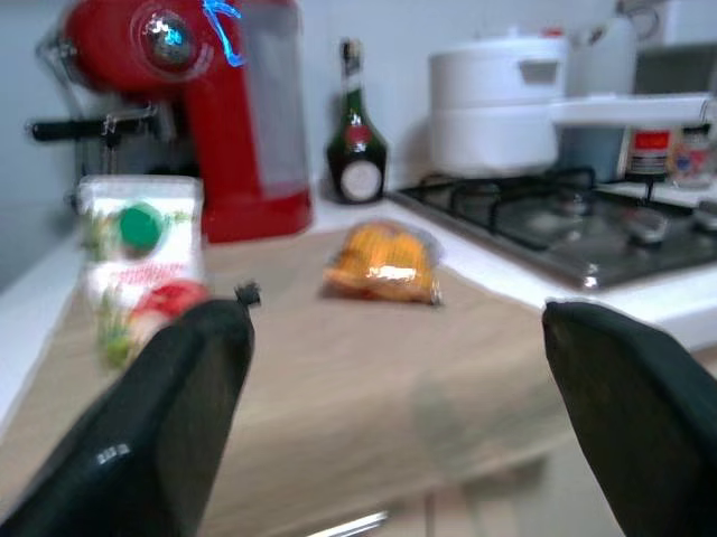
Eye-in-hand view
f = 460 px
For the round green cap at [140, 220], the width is 2.5 cm.
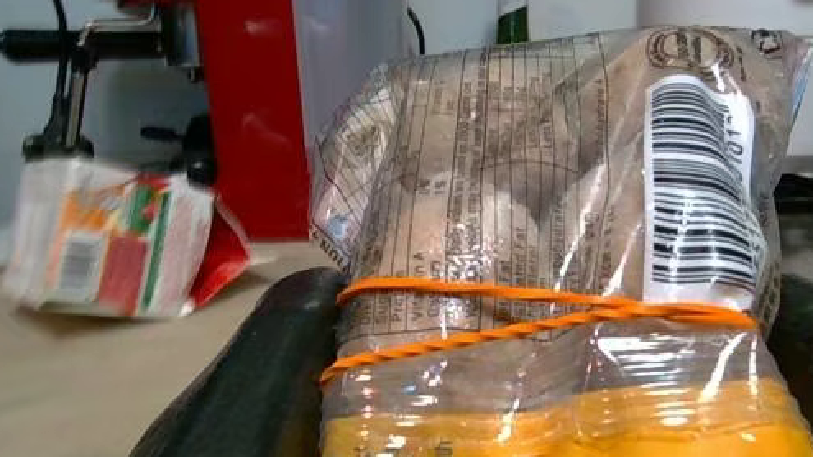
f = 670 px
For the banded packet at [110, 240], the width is 7.1 cm.
